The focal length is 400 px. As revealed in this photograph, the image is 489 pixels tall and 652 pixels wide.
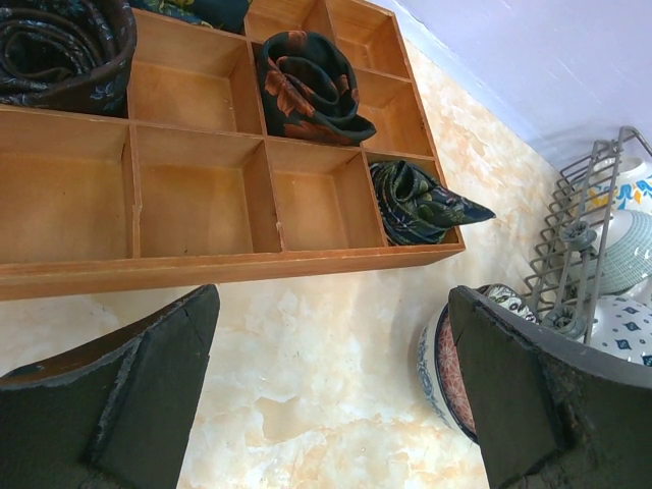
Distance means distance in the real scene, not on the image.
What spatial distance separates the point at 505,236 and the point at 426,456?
0.269 m

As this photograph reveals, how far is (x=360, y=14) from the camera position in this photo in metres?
0.395

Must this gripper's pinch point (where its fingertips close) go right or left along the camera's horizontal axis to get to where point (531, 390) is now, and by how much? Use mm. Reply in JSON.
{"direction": "right", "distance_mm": 41}

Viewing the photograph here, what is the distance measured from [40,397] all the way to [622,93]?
2.178ft

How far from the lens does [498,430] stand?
0.102 meters

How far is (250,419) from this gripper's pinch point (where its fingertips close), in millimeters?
148

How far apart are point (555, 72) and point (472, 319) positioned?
0.535m

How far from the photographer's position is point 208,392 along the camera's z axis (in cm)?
24.6

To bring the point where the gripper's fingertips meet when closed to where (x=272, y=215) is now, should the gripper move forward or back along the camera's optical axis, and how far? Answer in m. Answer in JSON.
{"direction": "forward", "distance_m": 0.113}

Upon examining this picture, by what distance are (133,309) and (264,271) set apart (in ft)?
0.268

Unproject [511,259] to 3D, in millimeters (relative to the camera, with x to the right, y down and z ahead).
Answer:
(209, 16, 458)

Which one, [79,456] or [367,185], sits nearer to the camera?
[79,456]

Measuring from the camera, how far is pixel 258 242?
28.0 cm

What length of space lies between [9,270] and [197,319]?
107 millimetres

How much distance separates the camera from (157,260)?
20.8 centimetres

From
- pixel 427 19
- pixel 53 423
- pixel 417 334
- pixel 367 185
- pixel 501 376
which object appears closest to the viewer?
pixel 53 423

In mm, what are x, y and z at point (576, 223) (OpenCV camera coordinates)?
(255, -22, 411)

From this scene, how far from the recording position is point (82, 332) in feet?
0.728

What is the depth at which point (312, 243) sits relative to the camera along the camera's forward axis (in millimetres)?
317

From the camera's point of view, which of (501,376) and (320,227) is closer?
(501,376)

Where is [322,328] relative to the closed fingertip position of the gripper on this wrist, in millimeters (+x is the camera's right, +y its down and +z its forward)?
(-8, 44, 152)

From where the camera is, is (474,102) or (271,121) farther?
(474,102)

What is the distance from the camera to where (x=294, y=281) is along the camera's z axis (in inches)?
11.90

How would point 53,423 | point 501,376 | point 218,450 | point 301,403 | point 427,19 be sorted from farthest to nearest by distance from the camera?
point 427,19
point 301,403
point 218,450
point 501,376
point 53,423

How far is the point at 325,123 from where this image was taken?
10.54 inches

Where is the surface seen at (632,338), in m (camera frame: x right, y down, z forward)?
(0.246, 0.076, 0.321)

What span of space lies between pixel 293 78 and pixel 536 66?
388 millimetres
